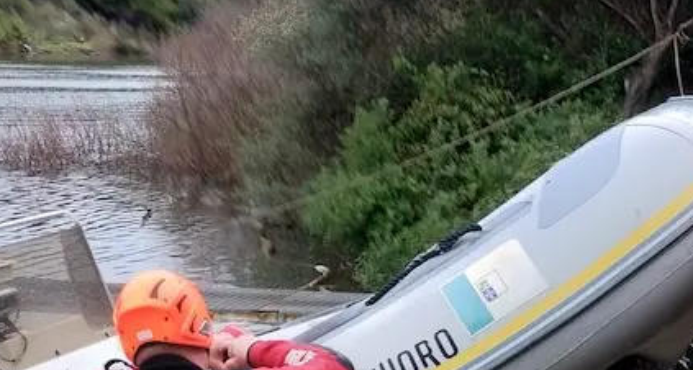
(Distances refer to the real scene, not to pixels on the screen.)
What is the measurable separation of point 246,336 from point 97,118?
22790mm

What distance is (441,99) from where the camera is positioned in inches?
576

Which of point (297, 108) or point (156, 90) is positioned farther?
point (156, 90)

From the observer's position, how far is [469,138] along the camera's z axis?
1323 centimetres

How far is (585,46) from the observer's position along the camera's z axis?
1484cm

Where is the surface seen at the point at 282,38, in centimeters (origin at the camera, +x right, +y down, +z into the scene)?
(-91, -210, 1695)

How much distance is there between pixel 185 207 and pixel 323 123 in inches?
128

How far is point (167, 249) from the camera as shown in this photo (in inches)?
650

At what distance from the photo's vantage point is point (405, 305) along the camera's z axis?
131 inches

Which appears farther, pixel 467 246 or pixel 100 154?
pixel 100 154

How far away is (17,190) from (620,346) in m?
20.0

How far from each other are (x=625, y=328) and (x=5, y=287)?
298cm

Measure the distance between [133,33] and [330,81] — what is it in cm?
4778

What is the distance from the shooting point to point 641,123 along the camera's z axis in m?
3.30

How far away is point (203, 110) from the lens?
18.2 m

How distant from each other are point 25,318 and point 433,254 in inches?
90.6

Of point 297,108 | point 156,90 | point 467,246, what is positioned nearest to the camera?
point 467,246

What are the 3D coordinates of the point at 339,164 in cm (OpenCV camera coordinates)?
(-8, -27, 1557)

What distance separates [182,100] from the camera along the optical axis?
61.5 ft

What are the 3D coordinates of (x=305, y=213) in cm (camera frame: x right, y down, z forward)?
(-53, 37, 1531)

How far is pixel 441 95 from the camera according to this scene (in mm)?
14617

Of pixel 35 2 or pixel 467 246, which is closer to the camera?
pixel 467 246

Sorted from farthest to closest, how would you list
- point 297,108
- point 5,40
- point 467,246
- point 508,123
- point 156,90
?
point 5,40 > point 156,90 > point 297,108 > point 508,123 > point 467,246
